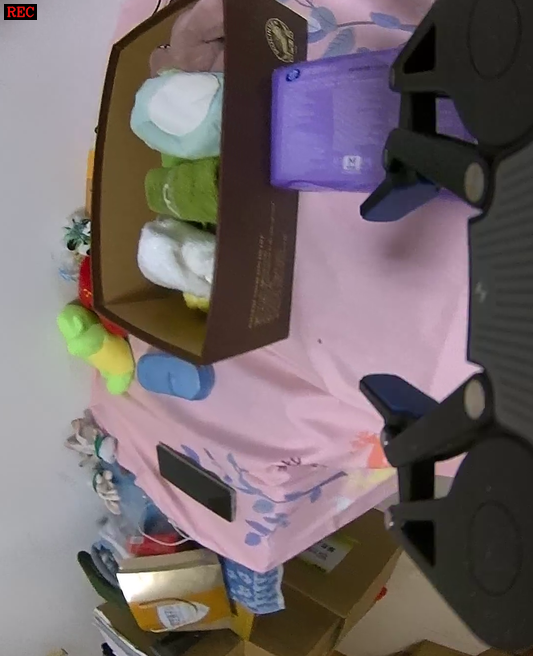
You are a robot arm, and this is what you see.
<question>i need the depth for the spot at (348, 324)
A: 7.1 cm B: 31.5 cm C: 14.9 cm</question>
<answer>B</answer>
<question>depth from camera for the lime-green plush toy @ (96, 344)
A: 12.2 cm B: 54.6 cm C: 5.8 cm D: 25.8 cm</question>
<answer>B</answer>
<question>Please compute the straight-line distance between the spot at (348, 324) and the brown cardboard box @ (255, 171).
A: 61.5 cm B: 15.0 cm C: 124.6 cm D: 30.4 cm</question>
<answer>B</answer>
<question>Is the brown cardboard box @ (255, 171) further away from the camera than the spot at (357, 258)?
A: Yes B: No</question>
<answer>B</answer>
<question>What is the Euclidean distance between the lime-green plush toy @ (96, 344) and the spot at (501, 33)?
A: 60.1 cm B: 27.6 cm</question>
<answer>A</answer>
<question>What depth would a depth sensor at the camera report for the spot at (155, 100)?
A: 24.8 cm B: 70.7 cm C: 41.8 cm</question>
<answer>A</answer>
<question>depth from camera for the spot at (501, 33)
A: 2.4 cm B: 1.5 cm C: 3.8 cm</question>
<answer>C</answer>
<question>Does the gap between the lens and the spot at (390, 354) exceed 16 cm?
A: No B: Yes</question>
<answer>B</answer>
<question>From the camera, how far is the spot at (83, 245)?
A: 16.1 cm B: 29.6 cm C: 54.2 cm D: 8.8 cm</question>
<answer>C</answer>
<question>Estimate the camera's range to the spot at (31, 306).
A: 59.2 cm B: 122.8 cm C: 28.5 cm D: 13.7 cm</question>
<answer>A</answer>
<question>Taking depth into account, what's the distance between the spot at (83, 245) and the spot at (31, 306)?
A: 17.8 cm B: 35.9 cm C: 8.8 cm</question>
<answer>A</answer>
